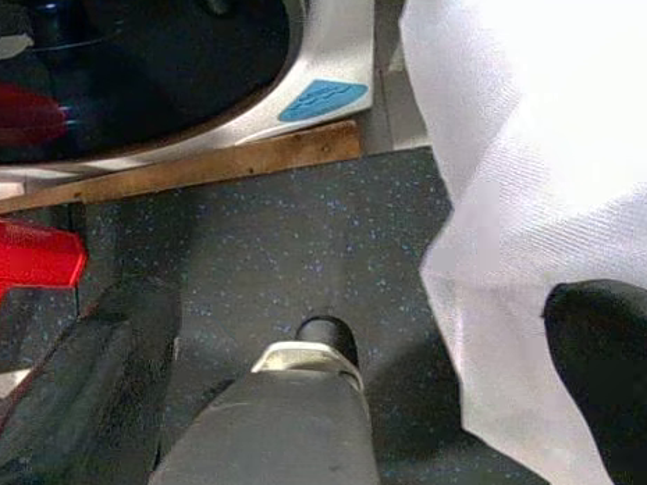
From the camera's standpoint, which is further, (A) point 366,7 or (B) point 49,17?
(B) point 49,17

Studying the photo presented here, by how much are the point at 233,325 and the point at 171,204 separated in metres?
0.158

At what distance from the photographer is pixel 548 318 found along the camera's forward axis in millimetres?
106

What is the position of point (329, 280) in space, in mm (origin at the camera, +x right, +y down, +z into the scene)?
(5, 41, 615)

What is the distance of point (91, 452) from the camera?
59 mm

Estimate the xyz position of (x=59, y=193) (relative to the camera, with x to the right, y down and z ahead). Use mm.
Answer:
(-362, -66, 740)

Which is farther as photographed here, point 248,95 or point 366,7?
point 248,95

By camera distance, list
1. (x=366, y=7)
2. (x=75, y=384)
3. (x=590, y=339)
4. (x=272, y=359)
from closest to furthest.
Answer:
(x=75, y=384)
(x=590, y=339)
(x=272, y=359)
(x=366, y=7)

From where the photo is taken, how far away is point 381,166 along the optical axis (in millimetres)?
619

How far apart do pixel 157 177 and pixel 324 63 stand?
0.308 meters

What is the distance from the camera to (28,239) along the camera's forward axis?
1.857 ft

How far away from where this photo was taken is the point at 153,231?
64.0 centimetres

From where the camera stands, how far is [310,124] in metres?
0.698

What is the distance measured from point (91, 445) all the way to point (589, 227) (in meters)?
0.096

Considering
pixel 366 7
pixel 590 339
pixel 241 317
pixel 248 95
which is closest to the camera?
pixel 590 339

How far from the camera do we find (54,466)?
0.054 metres

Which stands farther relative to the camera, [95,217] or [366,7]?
[95,217]

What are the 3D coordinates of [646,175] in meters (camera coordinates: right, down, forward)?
(0.058, -0.012, 0.107)

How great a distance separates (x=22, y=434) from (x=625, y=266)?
10.2 centimetres

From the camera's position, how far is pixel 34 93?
0.603m

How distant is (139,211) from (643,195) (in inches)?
23.85

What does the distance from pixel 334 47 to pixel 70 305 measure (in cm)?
42.8

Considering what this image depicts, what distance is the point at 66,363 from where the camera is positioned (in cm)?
6.5
